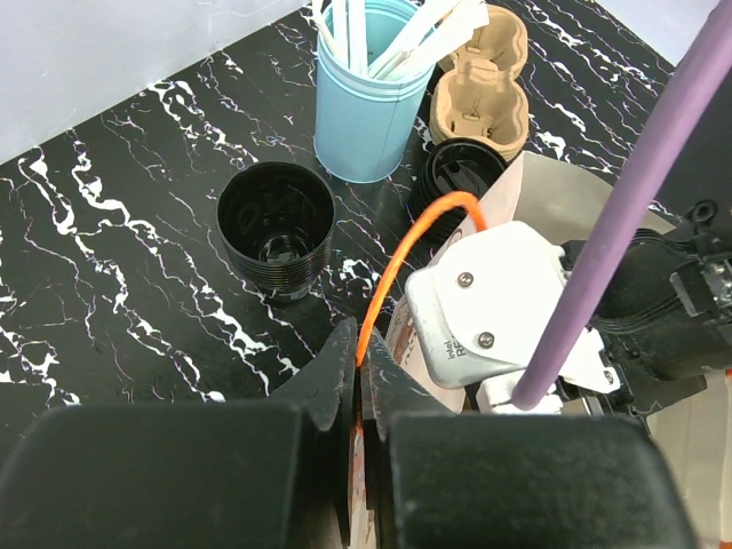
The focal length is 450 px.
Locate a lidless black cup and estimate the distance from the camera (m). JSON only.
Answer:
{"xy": [276, 223], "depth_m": 0.408}

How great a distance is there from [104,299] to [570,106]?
602 millimetres

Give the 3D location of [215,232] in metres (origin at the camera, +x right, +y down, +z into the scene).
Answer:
(-0.159, -0.048, 0.465)

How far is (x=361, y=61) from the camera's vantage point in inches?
16.29

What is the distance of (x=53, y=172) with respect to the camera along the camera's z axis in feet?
1.520

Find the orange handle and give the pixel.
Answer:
(412, 240)

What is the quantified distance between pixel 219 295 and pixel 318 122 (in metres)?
0.207

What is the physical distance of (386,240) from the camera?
1.602ft

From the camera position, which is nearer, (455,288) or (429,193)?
(455,288)

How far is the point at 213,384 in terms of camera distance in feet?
1.362

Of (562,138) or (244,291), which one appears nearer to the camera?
(244,291)

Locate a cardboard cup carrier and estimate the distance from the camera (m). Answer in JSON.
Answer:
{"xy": [480, 92], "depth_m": 0.509}

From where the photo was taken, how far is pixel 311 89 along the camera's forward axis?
54.2cm

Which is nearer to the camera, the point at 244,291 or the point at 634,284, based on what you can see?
the point at 634,284

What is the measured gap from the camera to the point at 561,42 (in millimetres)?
628

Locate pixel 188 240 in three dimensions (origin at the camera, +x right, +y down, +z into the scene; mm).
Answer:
(-185, -39, 458)

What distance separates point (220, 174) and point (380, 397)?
0.453 meters

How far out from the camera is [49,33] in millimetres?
397

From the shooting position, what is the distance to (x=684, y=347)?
0.160 m

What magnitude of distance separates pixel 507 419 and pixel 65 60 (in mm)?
539
